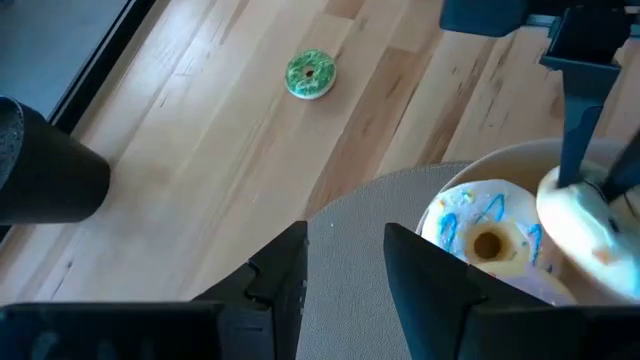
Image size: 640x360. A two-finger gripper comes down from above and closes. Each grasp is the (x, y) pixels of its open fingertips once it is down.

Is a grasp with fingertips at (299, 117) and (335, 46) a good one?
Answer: Yes

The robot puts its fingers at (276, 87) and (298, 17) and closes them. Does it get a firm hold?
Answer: No

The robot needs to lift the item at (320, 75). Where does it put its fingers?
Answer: [[281, 97], [345, 61]]

